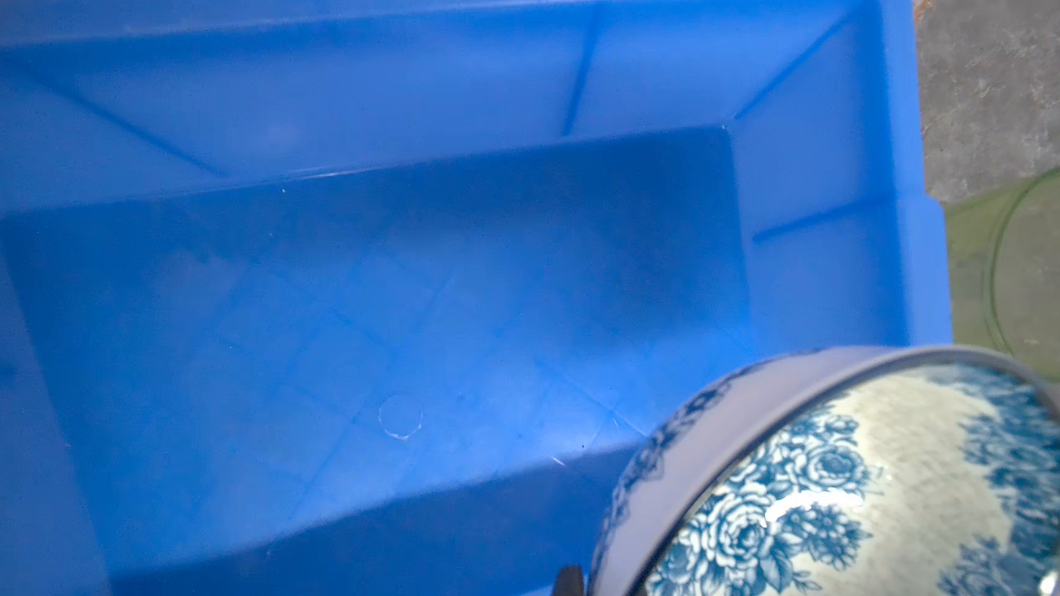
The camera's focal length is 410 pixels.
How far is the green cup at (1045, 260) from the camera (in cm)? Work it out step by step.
Real size ≈ 7.9 cm
Endpoints: (1040, 175), (1054, 380)
Size in the image = √((1054 − 1040)² + (380 − 175)²) = 205 px
Distance = focal length × real size ÷ size in the image = 410 × 7.9 ÷ 205 = 15.8 cm
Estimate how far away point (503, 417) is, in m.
0.215
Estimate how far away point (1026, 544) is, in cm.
10.0
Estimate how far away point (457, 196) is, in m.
0.202
